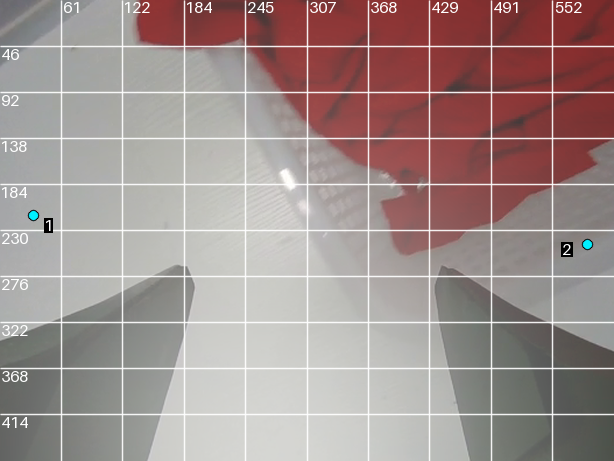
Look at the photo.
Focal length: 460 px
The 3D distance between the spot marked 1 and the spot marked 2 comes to 39.9 centimetres.
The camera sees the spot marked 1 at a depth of 38.4 centimetres.
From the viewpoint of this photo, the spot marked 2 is 21.0 centimetres away.
